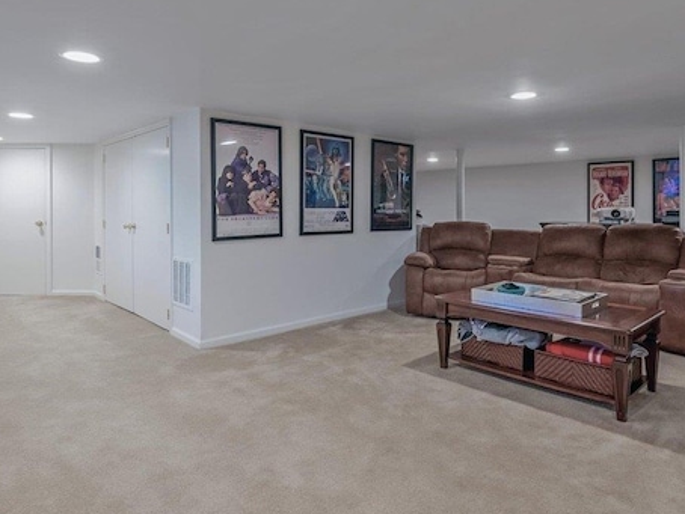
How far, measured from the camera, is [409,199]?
6081 millimetres

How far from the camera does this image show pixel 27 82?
10.5 feet

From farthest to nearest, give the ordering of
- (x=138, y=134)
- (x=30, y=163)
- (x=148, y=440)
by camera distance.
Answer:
(x=30, y=163) → (x=138, y=134) → (x=148, y=440)

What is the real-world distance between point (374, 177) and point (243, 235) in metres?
1.88

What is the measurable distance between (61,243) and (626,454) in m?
6.83

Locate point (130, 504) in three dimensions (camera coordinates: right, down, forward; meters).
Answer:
(-0.85, 0.99, 2.09)

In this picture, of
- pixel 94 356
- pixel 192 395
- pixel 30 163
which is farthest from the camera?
pixel 30 163

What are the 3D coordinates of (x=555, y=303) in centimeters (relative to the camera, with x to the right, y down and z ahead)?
(136, 29, 308)

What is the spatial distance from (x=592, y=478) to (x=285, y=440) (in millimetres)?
1440

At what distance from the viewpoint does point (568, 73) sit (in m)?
2.93

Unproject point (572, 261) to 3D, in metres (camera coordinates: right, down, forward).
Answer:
(2.40, 0.04, 5.01)

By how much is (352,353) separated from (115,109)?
2858mm

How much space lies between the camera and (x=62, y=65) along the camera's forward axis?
2.80 metres

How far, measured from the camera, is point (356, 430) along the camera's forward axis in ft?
8.79

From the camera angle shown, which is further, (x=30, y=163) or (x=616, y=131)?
(x=30, y=163)

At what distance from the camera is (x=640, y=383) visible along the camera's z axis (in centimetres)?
310

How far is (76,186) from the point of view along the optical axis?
6.62 meters

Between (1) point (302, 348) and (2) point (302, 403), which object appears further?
(1) point (302, 348)

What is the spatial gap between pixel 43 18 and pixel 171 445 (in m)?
2.07

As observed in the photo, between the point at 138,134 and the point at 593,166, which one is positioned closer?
the point at 138,134

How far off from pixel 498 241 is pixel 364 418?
3.46 metres

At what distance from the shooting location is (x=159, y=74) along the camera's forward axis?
2991 millimetres

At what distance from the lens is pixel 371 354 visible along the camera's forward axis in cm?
399
